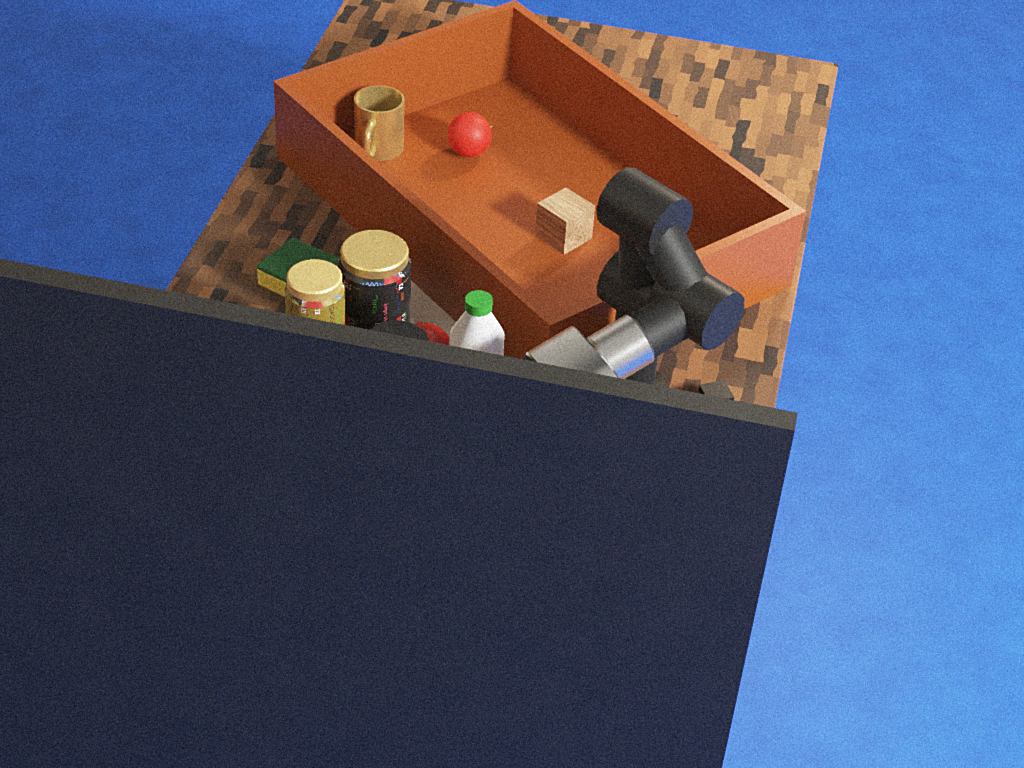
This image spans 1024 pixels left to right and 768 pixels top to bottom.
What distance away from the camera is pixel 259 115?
362.3 centimetres

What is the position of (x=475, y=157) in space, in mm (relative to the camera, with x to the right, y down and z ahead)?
(-50, -312, 2455)

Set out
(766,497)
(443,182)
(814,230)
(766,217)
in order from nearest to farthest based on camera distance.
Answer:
(766,497), (766,217), (443,182), (814,230)

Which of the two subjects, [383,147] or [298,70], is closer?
[383,147]

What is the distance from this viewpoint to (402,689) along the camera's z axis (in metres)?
1.596

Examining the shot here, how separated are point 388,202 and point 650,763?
2.935 feet

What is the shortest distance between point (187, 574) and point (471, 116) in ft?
3.398

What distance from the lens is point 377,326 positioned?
2.011 m

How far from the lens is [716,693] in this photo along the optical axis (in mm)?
1500

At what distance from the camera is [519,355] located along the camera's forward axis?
209.5 cm

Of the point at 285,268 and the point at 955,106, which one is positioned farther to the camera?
the point at 955,106

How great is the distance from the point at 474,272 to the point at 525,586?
2.325ft

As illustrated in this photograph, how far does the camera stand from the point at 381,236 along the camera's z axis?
2.112 m

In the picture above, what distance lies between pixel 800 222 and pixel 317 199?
0.638 metres

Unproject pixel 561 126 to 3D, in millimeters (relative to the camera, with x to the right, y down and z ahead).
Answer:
(70, -364, 2522)

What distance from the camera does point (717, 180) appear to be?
230.0 cm

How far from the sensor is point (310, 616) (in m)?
1.559
